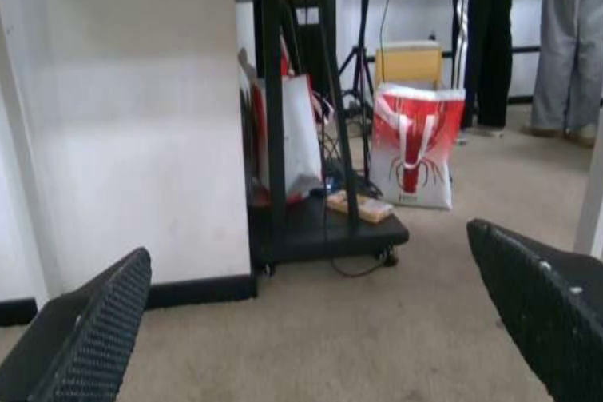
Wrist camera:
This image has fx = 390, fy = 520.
Estimate the bag at (416,122)'s real width, not how big it looks in the image. In cm, please. Just the number. Answer: 26
